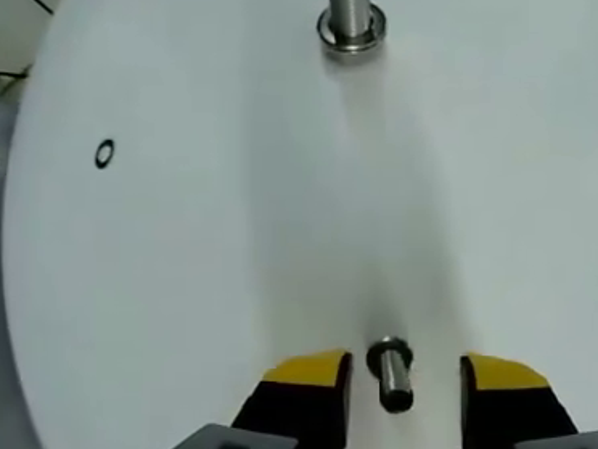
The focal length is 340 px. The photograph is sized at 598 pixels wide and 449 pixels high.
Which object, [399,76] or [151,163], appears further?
[151,163]

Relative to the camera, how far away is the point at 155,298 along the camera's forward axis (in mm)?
170

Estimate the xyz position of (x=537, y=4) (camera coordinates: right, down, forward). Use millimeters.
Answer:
(149, -151, 151)

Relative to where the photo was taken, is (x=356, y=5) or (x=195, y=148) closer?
(x=356, y=5)

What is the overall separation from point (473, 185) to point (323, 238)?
7.4 cm

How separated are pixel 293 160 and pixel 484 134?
0.315 ft

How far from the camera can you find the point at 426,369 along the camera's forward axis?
0.443 ft

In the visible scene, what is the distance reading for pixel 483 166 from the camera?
0.144m

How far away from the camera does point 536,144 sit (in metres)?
0.139

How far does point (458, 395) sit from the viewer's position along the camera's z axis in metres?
0.129

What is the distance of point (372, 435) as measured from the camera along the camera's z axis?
0.135 meters

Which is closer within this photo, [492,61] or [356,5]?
[356,5]

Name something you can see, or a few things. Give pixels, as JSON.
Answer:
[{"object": "small upright bolt", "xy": [391, 378]}]

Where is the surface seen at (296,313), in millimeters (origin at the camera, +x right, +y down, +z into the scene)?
(-2, 40, 152)

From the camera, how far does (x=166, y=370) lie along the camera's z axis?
16.2 cm

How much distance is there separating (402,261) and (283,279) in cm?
5.5

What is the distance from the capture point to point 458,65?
0.155m

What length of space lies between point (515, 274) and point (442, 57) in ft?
0.398
